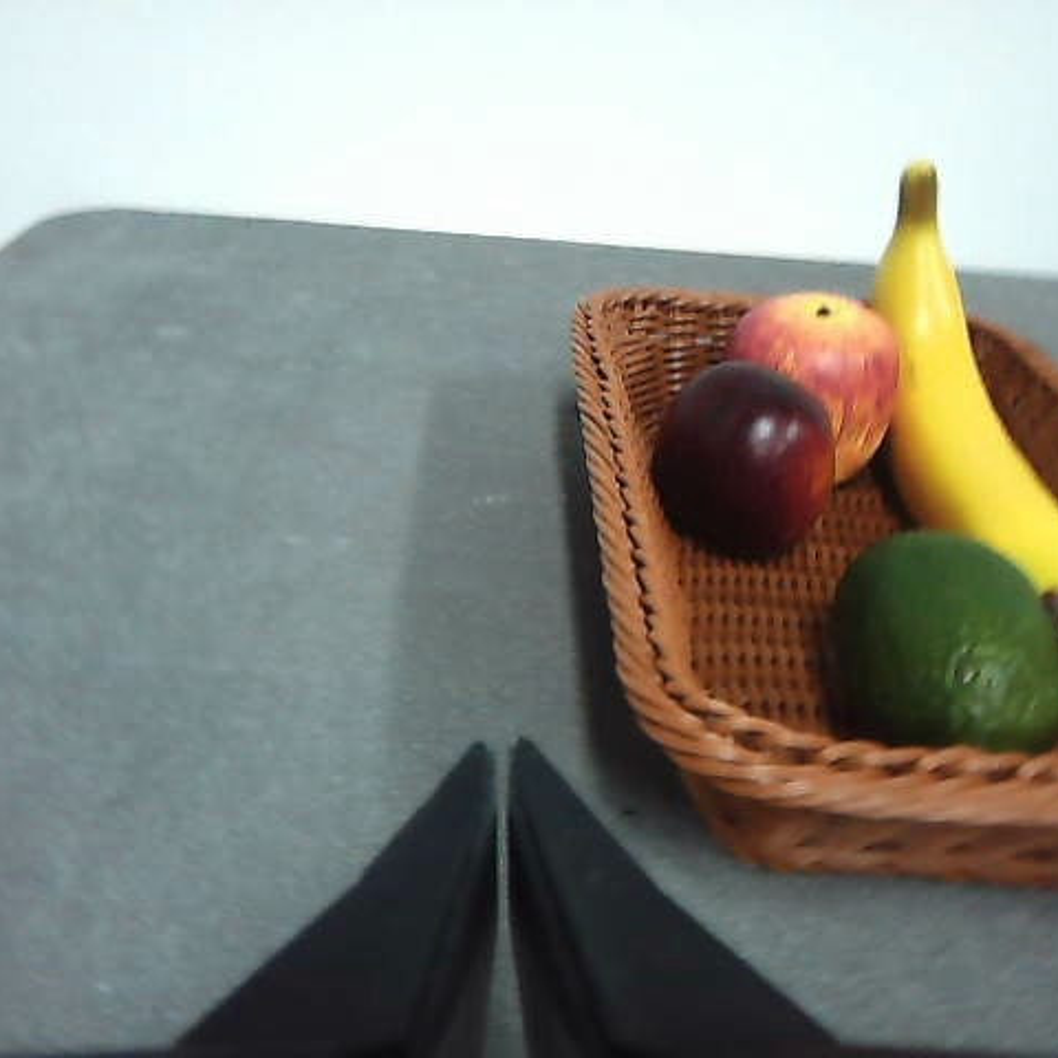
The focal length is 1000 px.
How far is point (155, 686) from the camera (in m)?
0.294
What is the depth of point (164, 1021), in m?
0.211
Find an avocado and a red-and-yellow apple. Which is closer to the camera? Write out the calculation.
Avocado: at (948, 640), depth ≈ 25.2 cm
Red-and-yellow apple: at (818, 364), depth ≈ 36.3 cm
Depths: 25.2 < 36.3
Closer to the camera: avocado
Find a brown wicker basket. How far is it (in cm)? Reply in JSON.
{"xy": [664, 640], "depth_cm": 23.0}
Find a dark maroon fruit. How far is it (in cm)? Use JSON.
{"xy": [746, 457], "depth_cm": 33.1}
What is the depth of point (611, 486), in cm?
29.4
